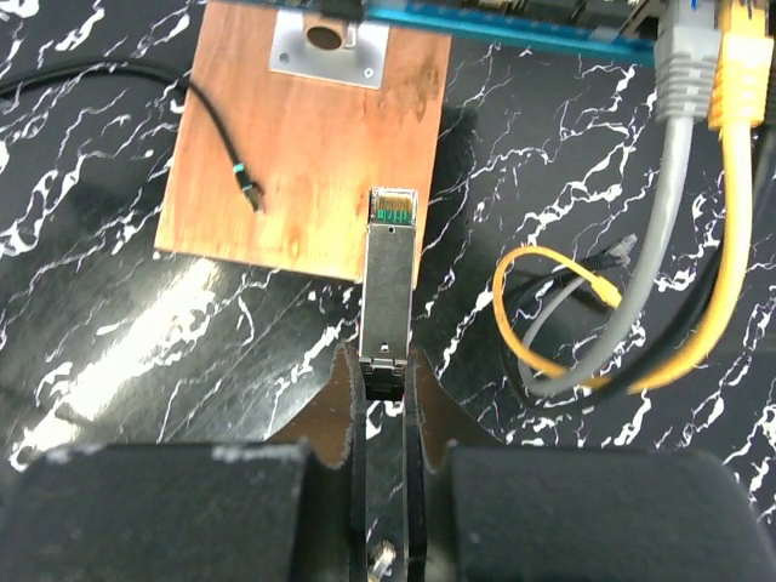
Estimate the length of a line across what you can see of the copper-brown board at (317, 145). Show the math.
Physical size ≈ 21.9 cm
Edges: (180, 124), (432, 163)
Apparent size = √((432 - 180)² + (163 - 124)²) = 255 px
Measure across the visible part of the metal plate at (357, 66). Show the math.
Physical size ≈ 9.9 cm
Edges: (273, 40), (385, 57)
Apparent size = √((385 - 273)² + (57 - 40)²) = 113 px
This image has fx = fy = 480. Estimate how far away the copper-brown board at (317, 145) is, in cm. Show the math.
Distance = focal length · physical size / apparent size = 480 · 21.9 / 255 = 41.2 cm
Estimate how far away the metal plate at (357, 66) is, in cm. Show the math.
Distance = focal length · physical size / apparent size = 480 · 9.9 / 113 = 42.1 cm
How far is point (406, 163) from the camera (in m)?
0.42
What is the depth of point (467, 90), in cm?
44.7
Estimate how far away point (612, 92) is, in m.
0.46
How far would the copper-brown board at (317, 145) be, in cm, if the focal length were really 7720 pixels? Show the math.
Distance = focal length · physical size / apparent size = 7720 · 21.9 / 255 = 663.0 cm
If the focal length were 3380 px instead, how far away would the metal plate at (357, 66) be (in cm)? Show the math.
Distance = focal length · physical size / apparent size = 3380 · 9.9 / 113 = 296.1 cm
